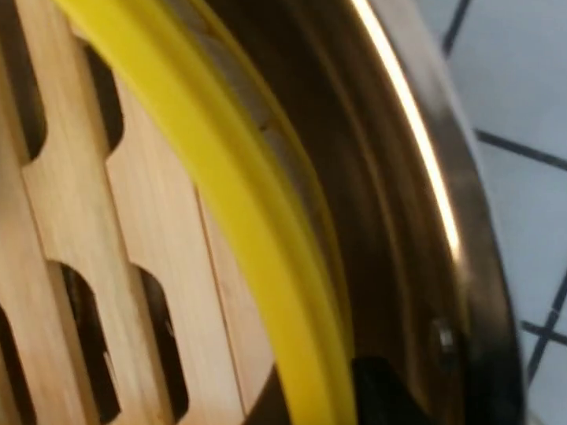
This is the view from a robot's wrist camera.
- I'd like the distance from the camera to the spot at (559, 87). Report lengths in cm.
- Around 15.7 centimeters.
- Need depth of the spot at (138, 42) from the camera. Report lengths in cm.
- Around 7.0 centimeters.
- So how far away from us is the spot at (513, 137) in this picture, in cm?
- Around 15.9 centimeters.
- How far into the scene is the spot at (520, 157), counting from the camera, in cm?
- Around 16.0 centimeters.
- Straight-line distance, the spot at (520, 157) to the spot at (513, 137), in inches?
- Around 0.2 inches.
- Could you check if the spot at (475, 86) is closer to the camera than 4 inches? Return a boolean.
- False
